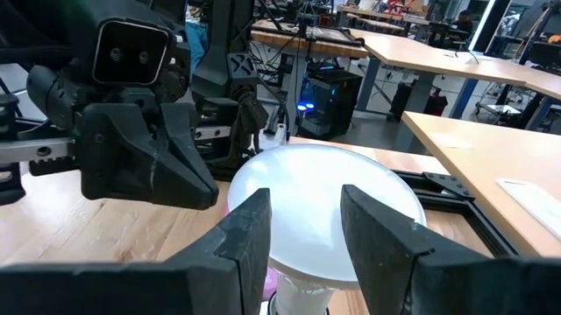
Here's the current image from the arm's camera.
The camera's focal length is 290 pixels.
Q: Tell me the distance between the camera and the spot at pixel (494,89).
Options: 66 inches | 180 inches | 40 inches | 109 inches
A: 109 inches
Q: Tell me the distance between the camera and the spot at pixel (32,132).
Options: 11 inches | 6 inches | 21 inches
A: 6 inches
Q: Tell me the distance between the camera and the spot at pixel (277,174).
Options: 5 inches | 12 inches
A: 5 inches
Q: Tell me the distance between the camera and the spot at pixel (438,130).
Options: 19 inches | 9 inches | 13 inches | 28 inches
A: 28 inches
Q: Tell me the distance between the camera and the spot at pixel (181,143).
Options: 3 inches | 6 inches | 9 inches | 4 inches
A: 6 inches
